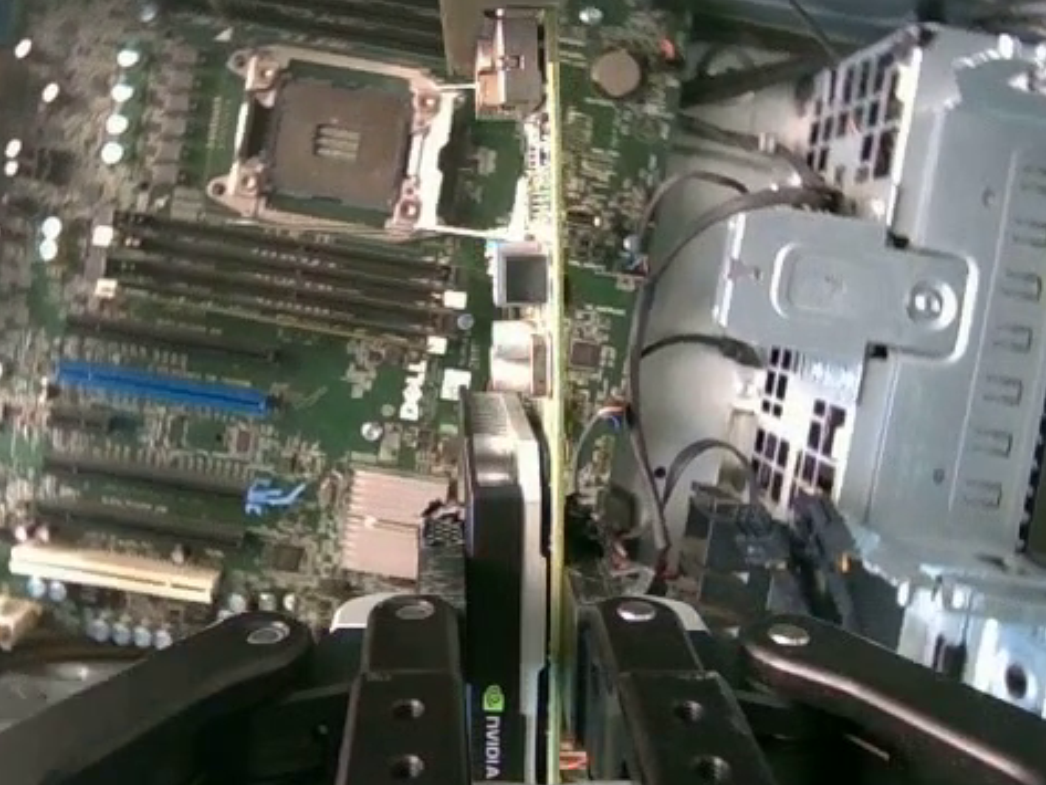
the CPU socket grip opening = 88 mm
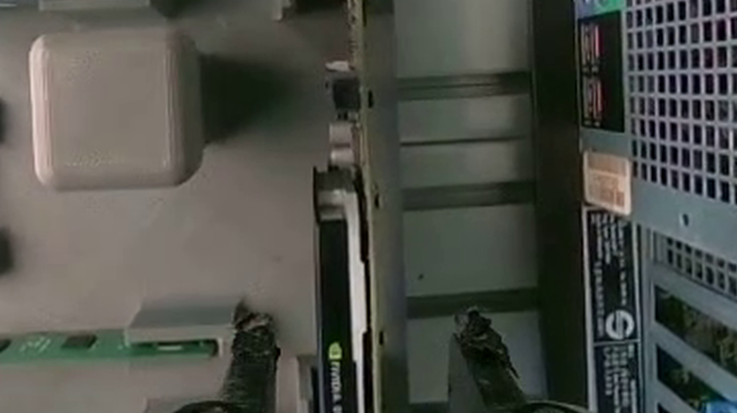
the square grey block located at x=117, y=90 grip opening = 29 mm
